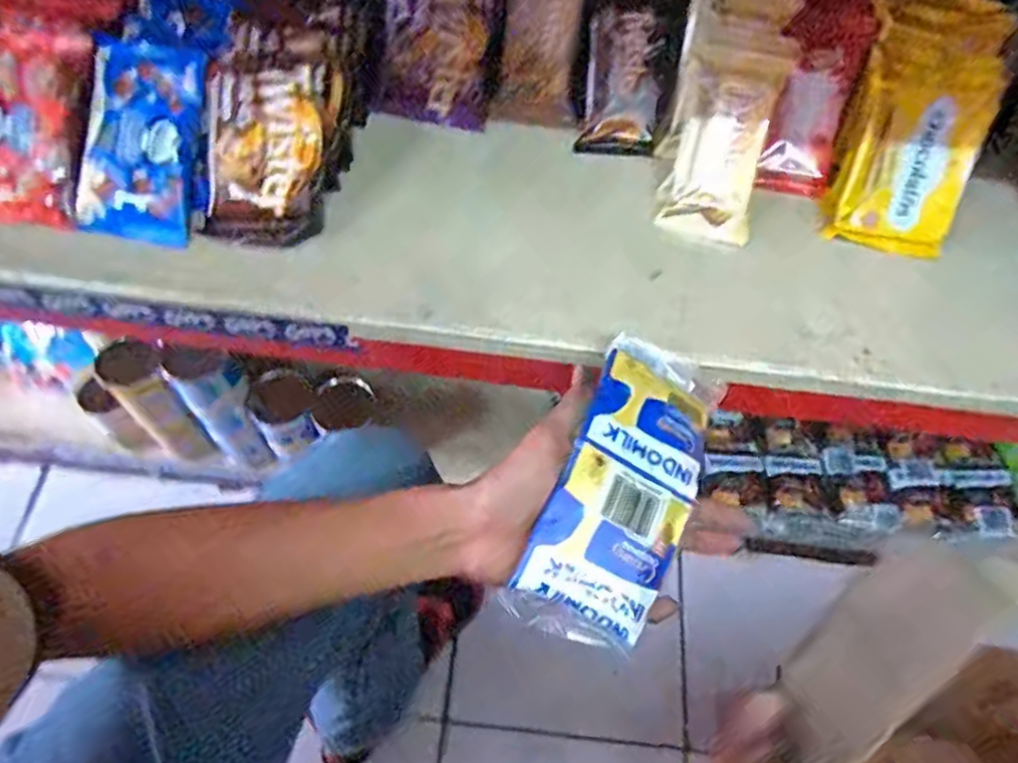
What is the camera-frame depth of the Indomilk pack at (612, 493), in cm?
39.4
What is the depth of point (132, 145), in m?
0.493
